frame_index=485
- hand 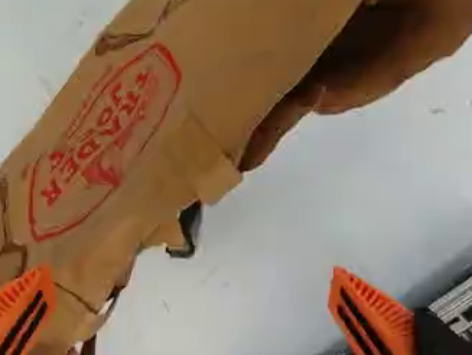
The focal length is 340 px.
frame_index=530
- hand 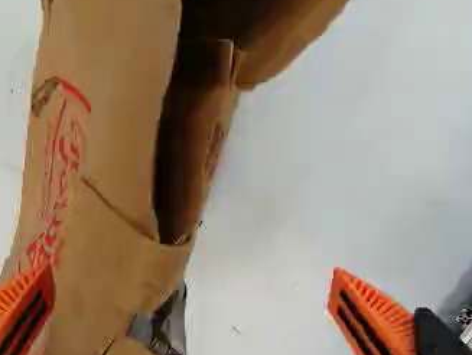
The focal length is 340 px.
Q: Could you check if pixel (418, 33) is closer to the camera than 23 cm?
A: no
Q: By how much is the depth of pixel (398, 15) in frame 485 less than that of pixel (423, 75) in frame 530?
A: 23.1 cm
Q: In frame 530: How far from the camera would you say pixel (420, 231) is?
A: about 45.1 cm
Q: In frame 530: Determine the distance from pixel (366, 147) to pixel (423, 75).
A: about 9.1 cm
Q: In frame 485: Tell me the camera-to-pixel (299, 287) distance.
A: about 53.3 cm
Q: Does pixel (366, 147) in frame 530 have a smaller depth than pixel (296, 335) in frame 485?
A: yes
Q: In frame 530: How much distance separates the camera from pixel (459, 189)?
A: about 44.0 cm
